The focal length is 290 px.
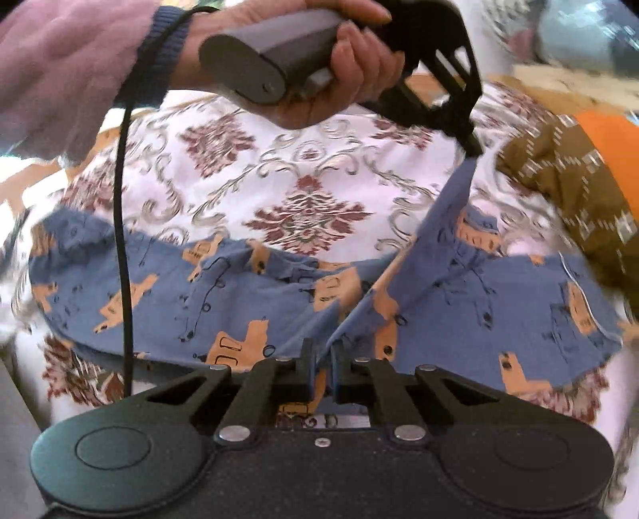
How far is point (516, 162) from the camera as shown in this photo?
1.175ft

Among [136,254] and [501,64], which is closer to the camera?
[136,254]

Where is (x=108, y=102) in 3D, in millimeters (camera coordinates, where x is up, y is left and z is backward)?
(87, 109, -103)

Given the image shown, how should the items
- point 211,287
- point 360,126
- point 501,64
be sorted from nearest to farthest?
point 211,287
point 360,126
point 501,64

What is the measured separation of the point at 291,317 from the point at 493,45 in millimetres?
933

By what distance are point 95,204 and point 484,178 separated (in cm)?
61.1

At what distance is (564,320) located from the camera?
0.185 meters

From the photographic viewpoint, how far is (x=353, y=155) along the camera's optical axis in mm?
458

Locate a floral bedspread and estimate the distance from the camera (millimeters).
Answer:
(304,168), 457 millimeters

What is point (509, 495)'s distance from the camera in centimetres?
3.2

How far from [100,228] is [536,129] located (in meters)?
0.624

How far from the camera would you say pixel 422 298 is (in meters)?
0.228

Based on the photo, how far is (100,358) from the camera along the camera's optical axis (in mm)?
209

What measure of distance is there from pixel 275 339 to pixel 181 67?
0.614 feet

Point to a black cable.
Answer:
(118, 224)

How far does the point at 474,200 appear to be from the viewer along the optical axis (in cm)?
36.6

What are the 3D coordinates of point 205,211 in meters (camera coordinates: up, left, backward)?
(0.100, 0.187, -0.438)

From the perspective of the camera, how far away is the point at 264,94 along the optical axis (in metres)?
0.111
